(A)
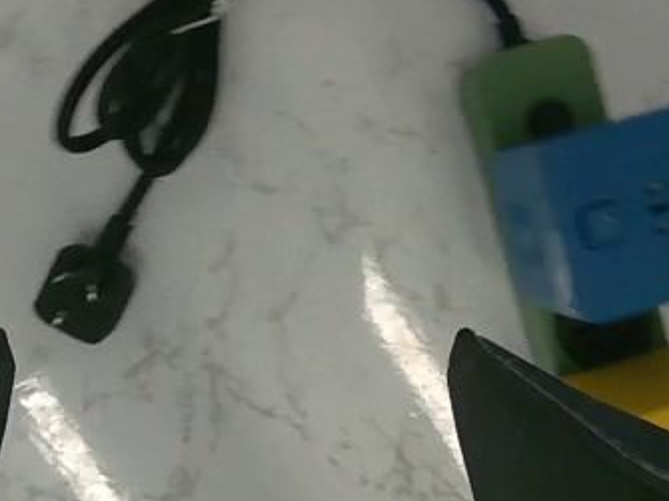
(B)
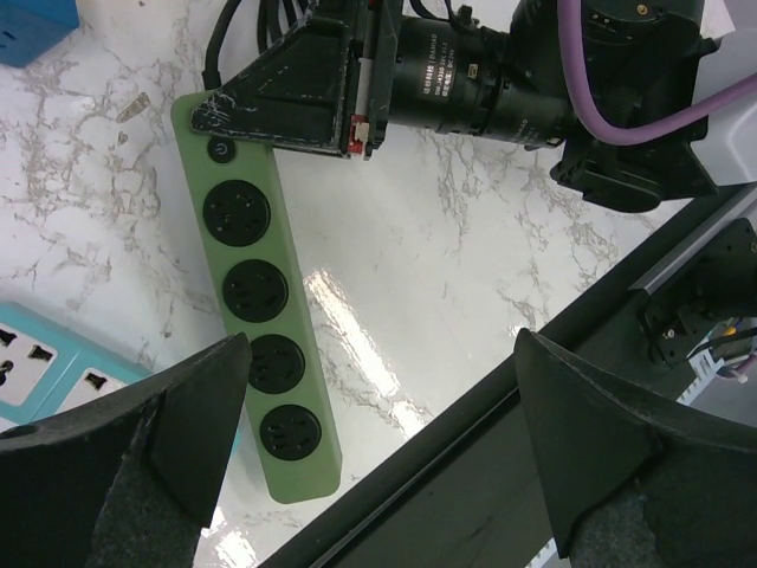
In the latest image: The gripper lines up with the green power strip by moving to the left.
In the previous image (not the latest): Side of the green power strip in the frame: right.
